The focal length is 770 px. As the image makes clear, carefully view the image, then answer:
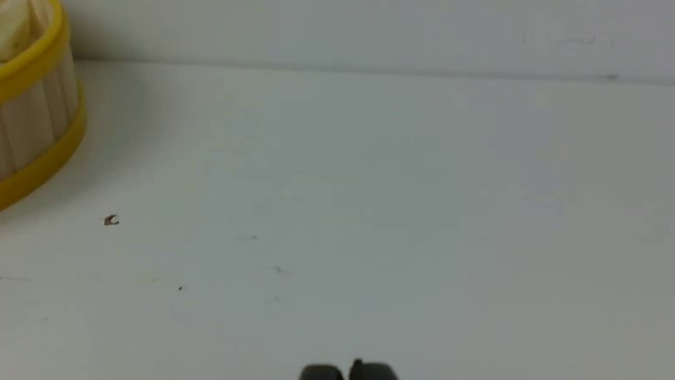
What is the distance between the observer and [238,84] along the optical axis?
545 mm

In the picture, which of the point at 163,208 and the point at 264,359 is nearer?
the point at 264,359

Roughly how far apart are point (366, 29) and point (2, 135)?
259mm

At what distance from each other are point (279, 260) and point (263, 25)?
23.3 centimetres

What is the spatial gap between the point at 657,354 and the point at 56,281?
0.273 m

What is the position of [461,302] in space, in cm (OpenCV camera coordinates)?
(5.7, 5.2, 35.2)

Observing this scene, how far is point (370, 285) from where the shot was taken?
363 millimetres

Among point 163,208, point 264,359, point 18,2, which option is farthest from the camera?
point 18,2

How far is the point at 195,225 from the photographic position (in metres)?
0.402

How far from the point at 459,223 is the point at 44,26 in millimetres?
289

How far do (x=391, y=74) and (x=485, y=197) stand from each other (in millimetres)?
166

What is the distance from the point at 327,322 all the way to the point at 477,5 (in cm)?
28.3

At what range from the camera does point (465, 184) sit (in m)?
0.438

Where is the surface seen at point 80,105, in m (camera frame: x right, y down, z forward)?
(-0.162, -0.053, 0.486)

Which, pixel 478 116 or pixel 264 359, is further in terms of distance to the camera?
pixel 478 116

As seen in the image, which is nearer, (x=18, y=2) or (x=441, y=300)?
(x=441, y=300)

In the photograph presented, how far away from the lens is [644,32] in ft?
1.747

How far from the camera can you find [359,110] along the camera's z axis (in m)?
0.513

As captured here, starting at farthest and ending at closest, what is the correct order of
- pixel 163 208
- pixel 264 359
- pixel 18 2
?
pixel 18 2 → pixel 163 208 → pixel 264 359

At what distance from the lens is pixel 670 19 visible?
525mm

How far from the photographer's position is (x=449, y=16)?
538 mm

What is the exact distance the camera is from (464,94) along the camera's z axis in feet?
1.752

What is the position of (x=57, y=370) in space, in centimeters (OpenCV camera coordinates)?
(-11.6, 7.5, 31.5)
